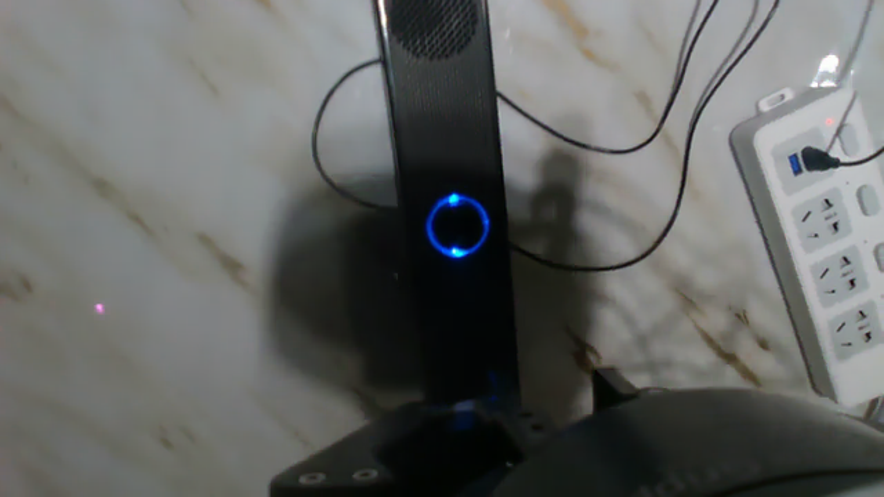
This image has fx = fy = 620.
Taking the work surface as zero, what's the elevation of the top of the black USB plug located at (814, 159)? 0.055 m
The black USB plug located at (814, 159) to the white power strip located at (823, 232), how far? 0.052 m
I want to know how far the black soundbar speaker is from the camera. 0.329 m
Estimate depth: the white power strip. 0.401 m
